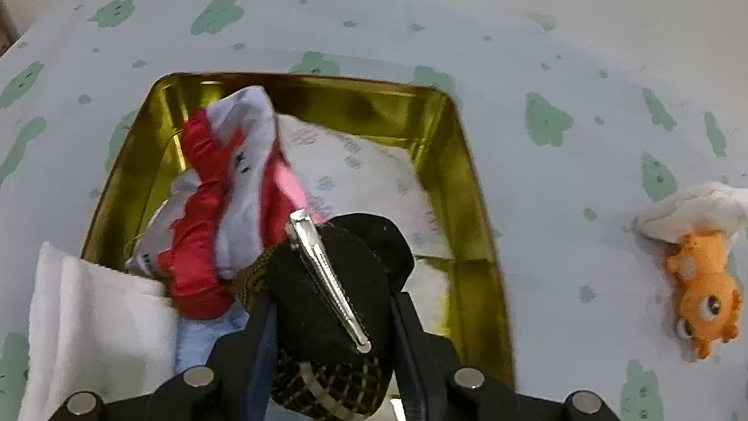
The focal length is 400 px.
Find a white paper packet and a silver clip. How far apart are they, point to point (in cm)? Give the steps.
White paper packet: pixel (373, 169), depth: about 20.4 cm
Silver clip: pixel (323, 270), depth: about 10.9 cm
Difference across the image: about 4.1 cm
Depth difference = 20.4 - 10.9 = 9.5 cm
Straight-line distance = sqrt(difference across the image^2 + depth difference^2) = sqrt(4.1^2 + 9.5^2) = 10.3 cm
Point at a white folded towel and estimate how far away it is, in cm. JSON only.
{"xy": [94, 331], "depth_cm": 11.1}
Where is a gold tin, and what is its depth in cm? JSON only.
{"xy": [476, 201], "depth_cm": 18.2}
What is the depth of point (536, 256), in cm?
22.0
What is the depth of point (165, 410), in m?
0.063
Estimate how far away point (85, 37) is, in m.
0.321
